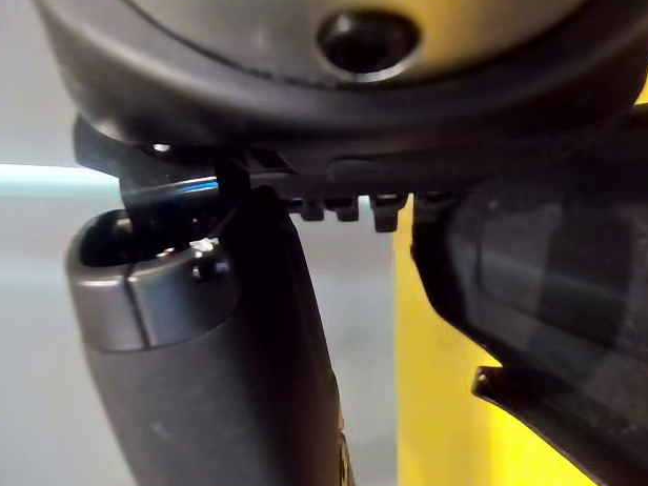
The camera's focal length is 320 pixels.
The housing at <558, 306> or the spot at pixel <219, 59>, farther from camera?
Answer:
the housing at <558, 306>
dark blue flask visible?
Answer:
no
